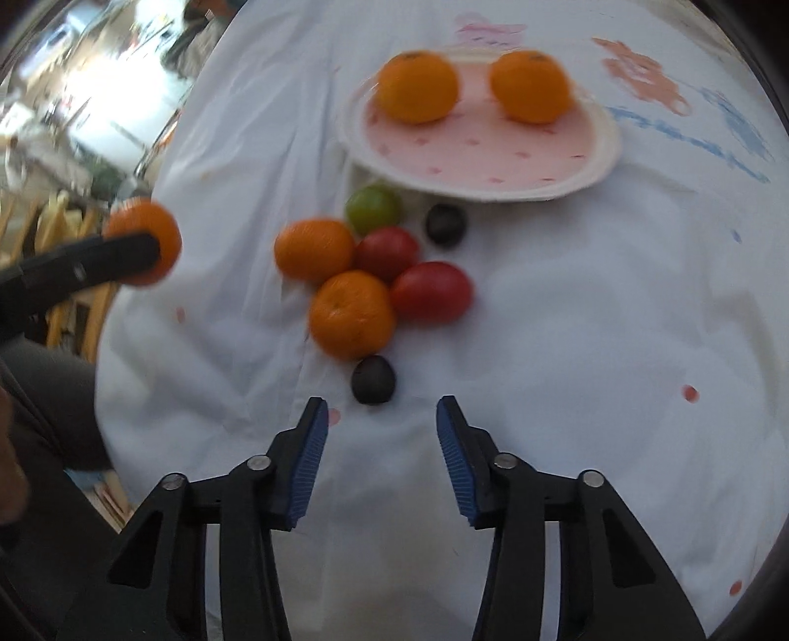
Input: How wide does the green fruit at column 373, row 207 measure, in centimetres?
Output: 3cm
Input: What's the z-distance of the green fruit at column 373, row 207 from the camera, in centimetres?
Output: 16cm
